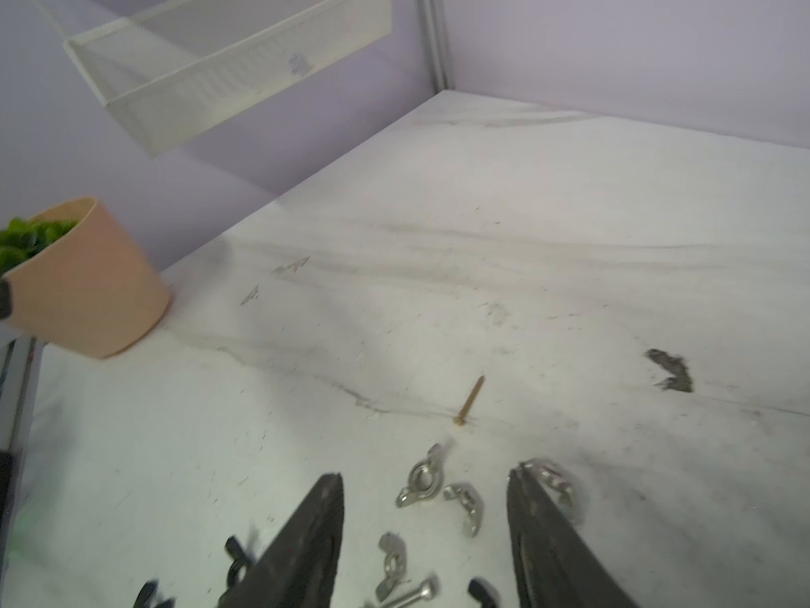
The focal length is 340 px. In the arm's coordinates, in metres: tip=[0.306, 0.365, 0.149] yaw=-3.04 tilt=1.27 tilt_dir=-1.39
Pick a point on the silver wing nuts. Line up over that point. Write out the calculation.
Silver wing nuts: at (417, 487)
Where the gripper would land: (477, 573)
Offset right in the image ~ -0.032 m
Offset up in the image ~ 0.041 m
Image right, in the arm's axes = (cos(yaw), sin(yaw)) = (cos(-3.04), sin(-3.04)) = (-0.995, -0.101)
Image up, in the arm's axes = (-sin(yaw), cos(yaw)) = (0.101, -0.995)
Move = offset right * image right + offset up * image up = -0.032 * (-0.995, -0.101) + 0.041 * (0.101, -0.995) = (0.036, -0.038) m
Target = tip + move = (0.306, 0.365) + (0.036, -0.038) = (0.342, 0.327) m
Distance to move = sqrt(0.036**2 + (-0.038)**2) = 0.052 m
Lined up before moving (within 0.02 m)? 0.052 >= 0.02, so no
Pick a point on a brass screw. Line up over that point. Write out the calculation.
Brass screw: at (469, 403)
Where the gripper would land: (477, 573)
Offset right in the image ~ 0.006 m (measured parallel to the ground, though from here the point appears left of the landing spot)
Offset up in the image ~ 0.089 m
Image right, in the arm's axes = (cos(yaw), sin(yaw)) = (cos(-3.04), sin(-3.04)) = (-0.995, -0.101)
Image up, in the arm's axes = (-sin(yaw), cos(yaw)) = (0.101, -0.995)
Move = offset right * image right + offset up * image up = 0.006 * (-0.995, -0.101) + 0.089 * (0.101, -0.995) = (0.003, -0.089) m
Target = tip + move = (0.306, 0.365) + (0.003, -0.089) = (0.309, 0.276) m
Distance to move = sqrt(0.003**2 + (-0.089)**2) = 0.089 m
Lined up before moving (within 0.02 m)? 0.089 >= 0.02, so no
